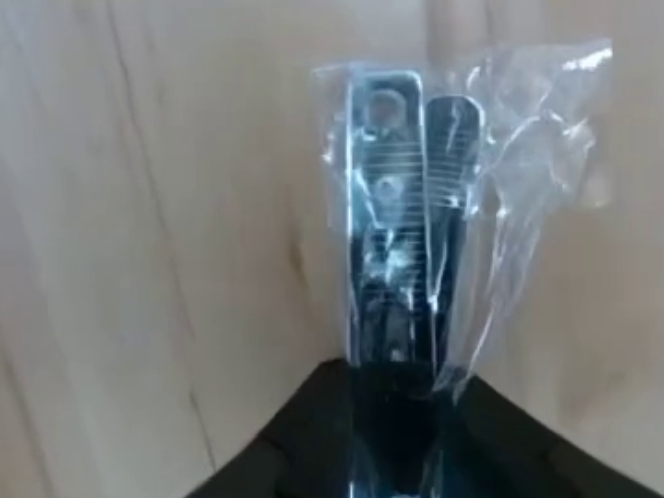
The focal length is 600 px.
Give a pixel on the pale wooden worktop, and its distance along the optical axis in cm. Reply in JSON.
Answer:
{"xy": [21, 225], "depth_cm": 9.7}

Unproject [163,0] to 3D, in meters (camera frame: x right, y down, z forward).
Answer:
(-0.025, -0.037, 0.091)

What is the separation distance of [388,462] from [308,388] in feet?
0.062

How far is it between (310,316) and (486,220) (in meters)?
0.034

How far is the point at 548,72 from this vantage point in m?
0.098

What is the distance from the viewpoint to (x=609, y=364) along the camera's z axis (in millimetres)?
111

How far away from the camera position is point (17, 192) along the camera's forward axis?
95 millimetres

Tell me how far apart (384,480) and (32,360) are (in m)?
0.063

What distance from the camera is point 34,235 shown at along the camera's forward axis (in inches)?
3.82

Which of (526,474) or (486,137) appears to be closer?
(526,474)

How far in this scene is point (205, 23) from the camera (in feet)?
0.303

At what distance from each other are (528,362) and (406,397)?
1.09 inches

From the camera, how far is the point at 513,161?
0.099 metres

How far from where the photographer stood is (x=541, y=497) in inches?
2.38

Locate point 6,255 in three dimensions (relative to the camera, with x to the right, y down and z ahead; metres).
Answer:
(-0.053, 0.001, 0.097)

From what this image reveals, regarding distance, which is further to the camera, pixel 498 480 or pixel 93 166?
pixel 93 166

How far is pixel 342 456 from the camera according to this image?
77 millimetres
